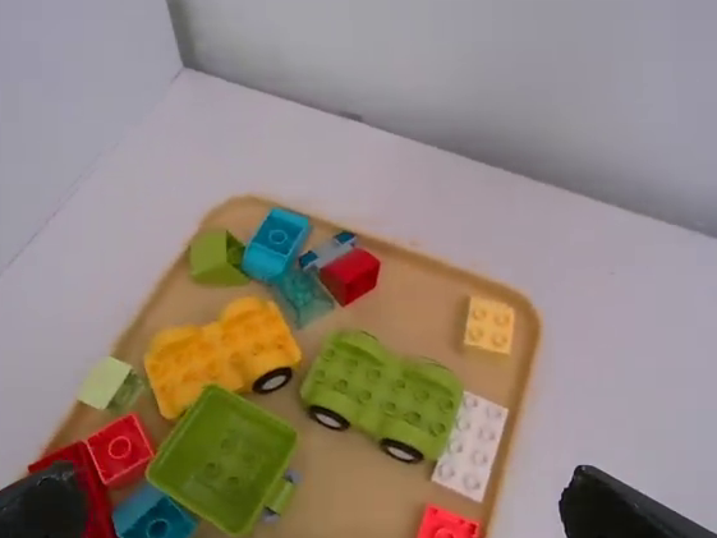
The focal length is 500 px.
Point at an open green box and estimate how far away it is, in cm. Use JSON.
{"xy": [221, 458], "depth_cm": 29.9}
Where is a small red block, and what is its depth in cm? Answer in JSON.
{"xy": [349, 274], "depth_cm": 35.4}
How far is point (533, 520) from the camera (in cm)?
30.5
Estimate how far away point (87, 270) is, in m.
0.39
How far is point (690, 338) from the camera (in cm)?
36.7
